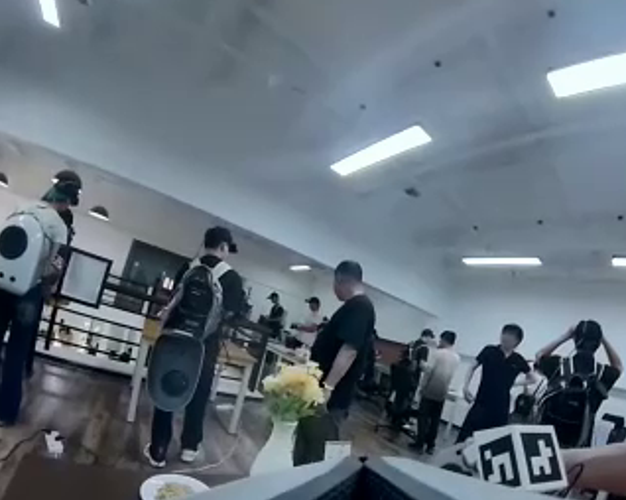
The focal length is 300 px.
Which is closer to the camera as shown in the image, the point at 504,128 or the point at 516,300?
the point at 504,128

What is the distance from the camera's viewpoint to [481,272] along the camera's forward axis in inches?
198.17

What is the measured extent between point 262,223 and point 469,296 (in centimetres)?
386.8

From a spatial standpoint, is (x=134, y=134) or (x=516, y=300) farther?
(x=516, y=300)

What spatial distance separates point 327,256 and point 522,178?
109.82 inches

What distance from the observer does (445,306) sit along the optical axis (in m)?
5.596

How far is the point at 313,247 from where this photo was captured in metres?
4.286

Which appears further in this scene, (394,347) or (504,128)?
(394,347)

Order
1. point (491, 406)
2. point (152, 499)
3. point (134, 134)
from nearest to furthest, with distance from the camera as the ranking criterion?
point (152, 499) → point (491, 406) → point (134, 134)

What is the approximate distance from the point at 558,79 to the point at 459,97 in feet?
4.630

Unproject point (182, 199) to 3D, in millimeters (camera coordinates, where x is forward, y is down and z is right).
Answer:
(3491, -608, -1517)

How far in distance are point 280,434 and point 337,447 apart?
0.198m

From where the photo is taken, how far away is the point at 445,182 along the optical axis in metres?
3.759

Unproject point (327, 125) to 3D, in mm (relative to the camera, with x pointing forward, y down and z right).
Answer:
(3708, -1556, 153)

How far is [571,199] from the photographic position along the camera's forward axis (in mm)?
2877

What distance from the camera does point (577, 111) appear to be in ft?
6.712

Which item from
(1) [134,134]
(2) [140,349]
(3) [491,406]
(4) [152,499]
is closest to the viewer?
(4) [152,499]

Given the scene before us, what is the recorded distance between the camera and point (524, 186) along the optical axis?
314.6 centimetres

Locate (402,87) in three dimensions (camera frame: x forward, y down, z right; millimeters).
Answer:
(2856, -1675, 840)

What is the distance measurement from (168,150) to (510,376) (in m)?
4.288

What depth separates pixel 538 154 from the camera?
8.777 ft

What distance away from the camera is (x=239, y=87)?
11.768ft

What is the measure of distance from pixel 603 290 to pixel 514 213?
1.902 m
